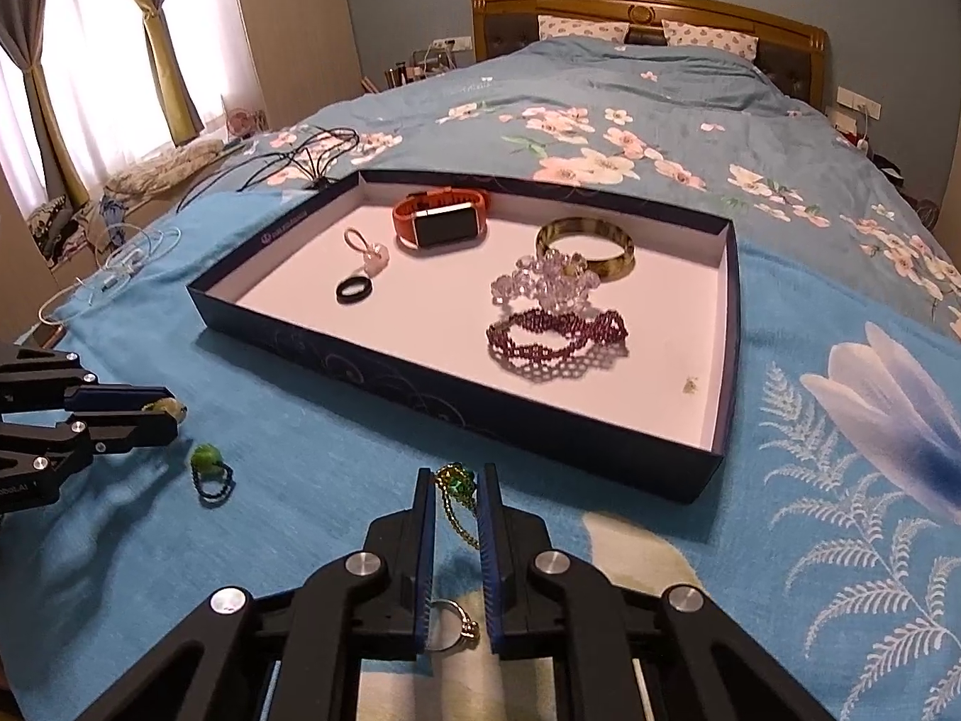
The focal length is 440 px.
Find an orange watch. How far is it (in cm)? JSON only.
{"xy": [432, 217], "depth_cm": 26.8}
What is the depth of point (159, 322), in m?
0.276
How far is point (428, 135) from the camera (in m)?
0.631
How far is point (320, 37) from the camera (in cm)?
202.0
